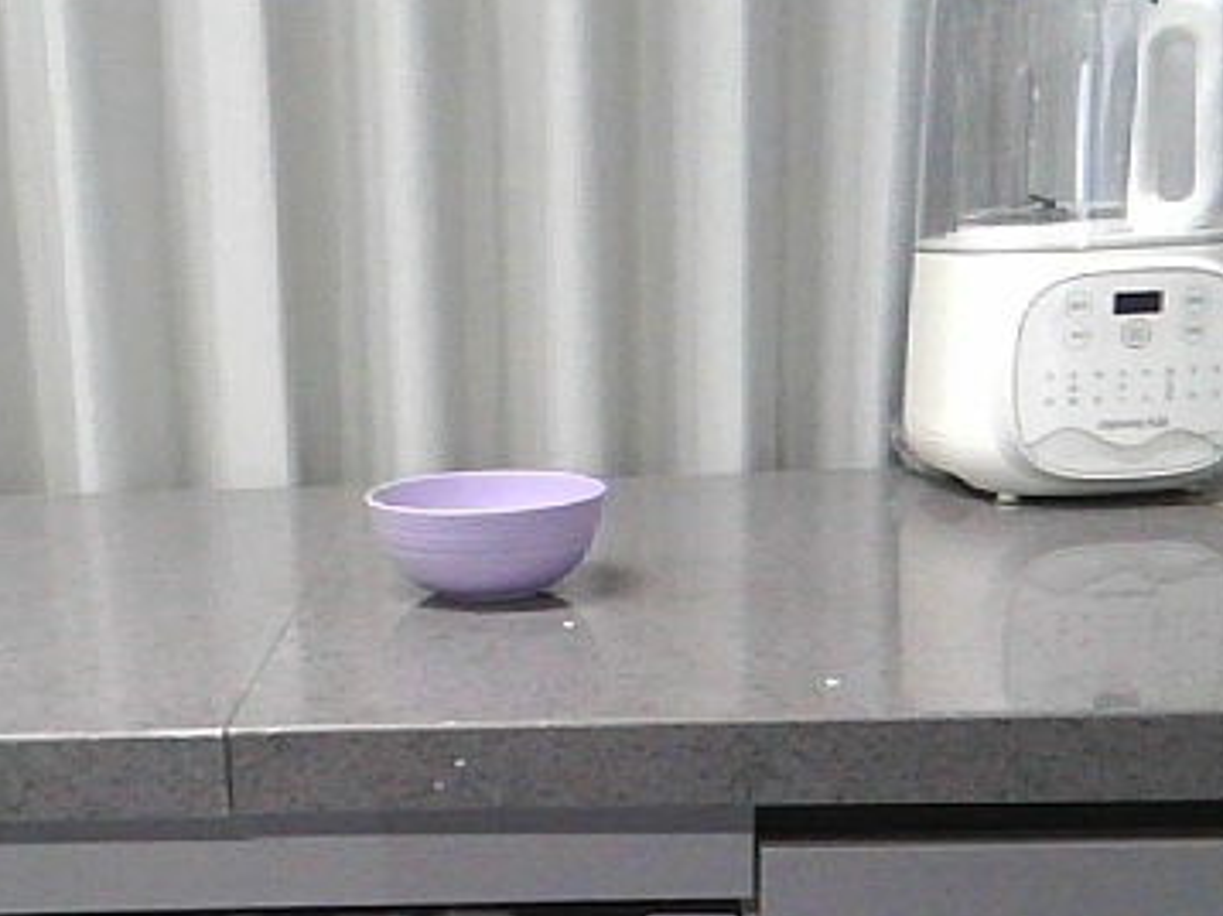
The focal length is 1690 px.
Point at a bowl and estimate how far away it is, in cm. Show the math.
Location: (483, 534)
Edges: (380, 538), (592, 538)
Apparent size = 592 - 380 = 212 px
Actual size ~ 11.5 cm
Depth = focal length * actual size / apparent size = 1690 * 11.5 / 212 = 91.7 cm
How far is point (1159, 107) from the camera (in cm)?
111.2
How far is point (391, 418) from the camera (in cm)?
137.5
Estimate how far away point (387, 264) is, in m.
1.322
